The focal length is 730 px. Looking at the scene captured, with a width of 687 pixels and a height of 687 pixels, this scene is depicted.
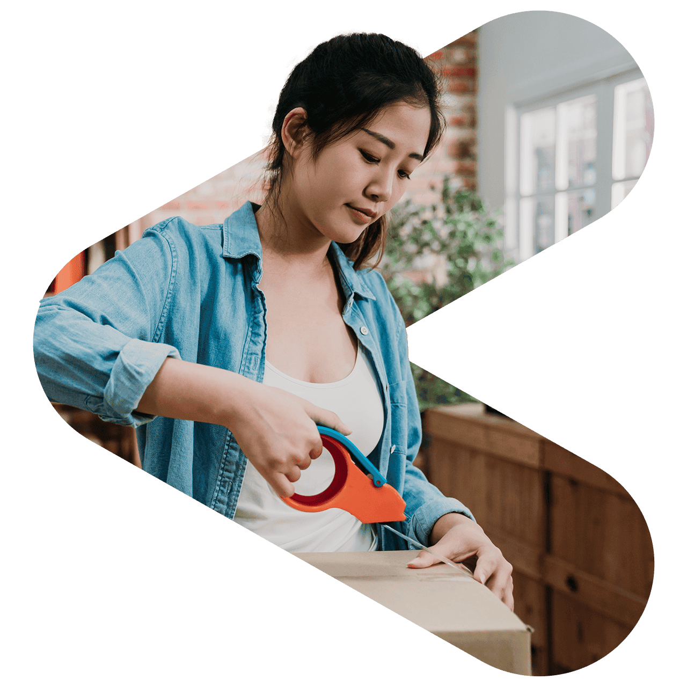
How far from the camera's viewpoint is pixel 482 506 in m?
1.46

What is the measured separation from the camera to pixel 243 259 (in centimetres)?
129

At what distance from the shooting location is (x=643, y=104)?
150 centimetres

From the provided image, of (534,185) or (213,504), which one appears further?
(534,185)

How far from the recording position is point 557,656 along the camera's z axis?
4.65ft

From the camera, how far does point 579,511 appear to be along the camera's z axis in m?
1.50

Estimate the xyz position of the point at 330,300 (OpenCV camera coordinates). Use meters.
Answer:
(-0.02, -0.08, 1.37)

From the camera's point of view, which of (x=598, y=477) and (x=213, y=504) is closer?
(x=213, y=504)

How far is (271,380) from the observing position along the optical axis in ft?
4.07

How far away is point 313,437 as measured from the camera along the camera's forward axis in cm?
117

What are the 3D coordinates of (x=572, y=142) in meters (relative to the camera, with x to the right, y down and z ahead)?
(0.48, -0.42, 1.53)

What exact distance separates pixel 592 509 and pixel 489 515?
224mm

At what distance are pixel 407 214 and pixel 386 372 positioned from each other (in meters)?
0.34

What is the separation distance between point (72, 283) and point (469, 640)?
94 cm

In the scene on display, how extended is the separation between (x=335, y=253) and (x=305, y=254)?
78mm

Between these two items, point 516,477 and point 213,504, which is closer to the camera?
point 213,504

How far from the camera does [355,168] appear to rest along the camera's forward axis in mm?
1262

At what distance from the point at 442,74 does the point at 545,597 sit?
103 cm

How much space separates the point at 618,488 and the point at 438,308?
0.53 meters

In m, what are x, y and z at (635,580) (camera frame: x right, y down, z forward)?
(0.58, 0.47, 1.46)

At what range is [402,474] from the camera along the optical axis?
4.55 ft
